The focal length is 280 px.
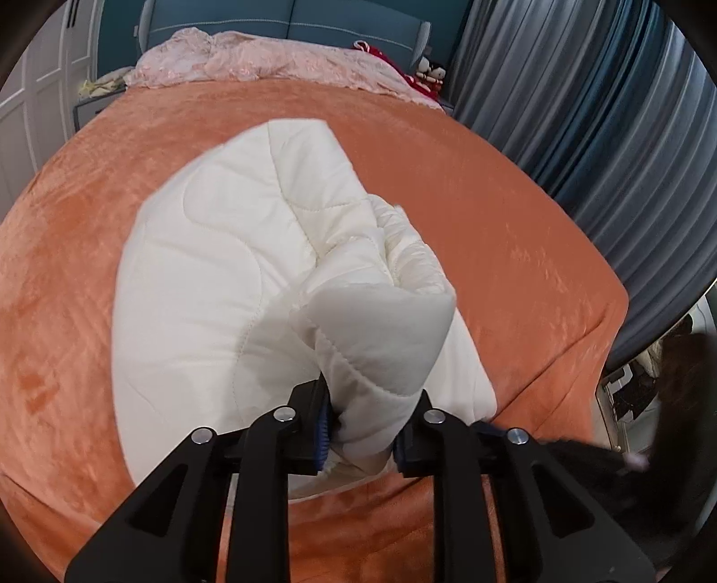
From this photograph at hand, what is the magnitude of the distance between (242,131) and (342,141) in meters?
0.235

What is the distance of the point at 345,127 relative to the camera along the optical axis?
2.123ft

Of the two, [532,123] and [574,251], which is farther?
[532,123]

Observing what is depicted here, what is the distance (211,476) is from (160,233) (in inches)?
6.07

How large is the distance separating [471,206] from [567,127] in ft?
3.863

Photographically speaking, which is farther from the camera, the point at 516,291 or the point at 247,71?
the point at 247,71

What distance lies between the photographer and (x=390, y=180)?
49.7cm

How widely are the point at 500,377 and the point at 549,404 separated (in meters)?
0.082

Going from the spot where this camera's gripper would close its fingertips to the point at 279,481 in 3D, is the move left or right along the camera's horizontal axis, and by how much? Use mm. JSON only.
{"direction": "left", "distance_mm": 19}

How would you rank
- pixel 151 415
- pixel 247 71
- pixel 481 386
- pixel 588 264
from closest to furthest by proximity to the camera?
pixel 151 415 < pixel 481 386 < pixel 588 264 < pixel 247 71

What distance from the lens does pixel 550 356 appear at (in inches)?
12.57

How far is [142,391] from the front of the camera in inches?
4.02

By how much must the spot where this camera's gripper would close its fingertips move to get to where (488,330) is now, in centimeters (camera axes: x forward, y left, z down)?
(18.3, -16.0, 1.2)

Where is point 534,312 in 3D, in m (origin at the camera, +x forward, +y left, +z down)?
(0.372, -0.276, 0.032)

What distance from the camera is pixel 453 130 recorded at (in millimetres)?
1004

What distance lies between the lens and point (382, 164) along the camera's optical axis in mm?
540

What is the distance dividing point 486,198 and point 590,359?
0.438m

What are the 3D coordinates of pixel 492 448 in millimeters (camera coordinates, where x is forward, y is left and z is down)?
(66, -40, 47)

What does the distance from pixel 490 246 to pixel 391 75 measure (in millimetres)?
1341

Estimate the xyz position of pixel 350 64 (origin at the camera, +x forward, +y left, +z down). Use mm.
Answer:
(1081, 47, -1193)

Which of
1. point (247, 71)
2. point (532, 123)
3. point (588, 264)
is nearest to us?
point (588, 264)

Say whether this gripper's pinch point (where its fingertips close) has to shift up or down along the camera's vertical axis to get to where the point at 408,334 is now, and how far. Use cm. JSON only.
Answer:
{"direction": "up", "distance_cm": 2.4}

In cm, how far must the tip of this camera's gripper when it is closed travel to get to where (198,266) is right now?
10.7

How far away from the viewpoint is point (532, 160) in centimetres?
123.5

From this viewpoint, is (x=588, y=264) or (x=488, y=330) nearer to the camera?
(x=488, y=330)

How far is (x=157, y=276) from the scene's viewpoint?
0.431 ft

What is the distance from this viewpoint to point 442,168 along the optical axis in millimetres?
629
